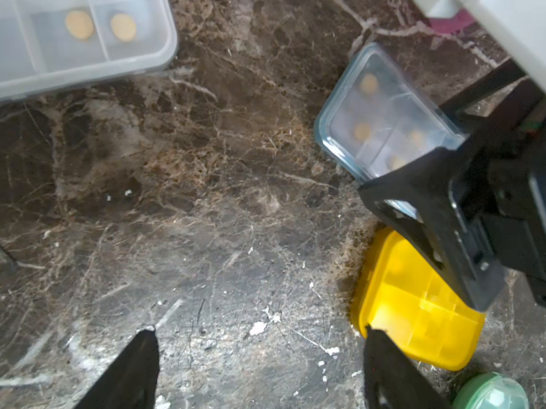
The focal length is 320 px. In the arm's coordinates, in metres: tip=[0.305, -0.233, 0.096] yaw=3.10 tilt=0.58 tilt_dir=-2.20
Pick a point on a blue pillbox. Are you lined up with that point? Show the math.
Blue pillbox: at (378, 119)
Where the gripper would land: (207, 269)
Error right in the image ≈ 0.107 m
Error up in the image ≈ 0.082 m
Image right, in the arm's axes = (cos(yaw), sin(yaw)) = (cos(3.10), sin(3.10)) = (-0.999, 0.042)
Image up, in the arm's axes = (-sin(yaw), cos(yaw)) = (-0.042, -0.999)
Move = error right × image right + error up × image up = 0.107 × (-0.999, 0.042) + 0.082 × (-0.042, -0.999) = (-0.110, -0.077) m
New position = tip + move = (0.305, -0.233) + (-0.110, -0.077) = (0.195, -0.310) m
Distance to move = √((-0.110)² + (-0.077)²) = 0.134 m
Lined up (within 0.02 m)? 0.134 ≥ 0.02, so no
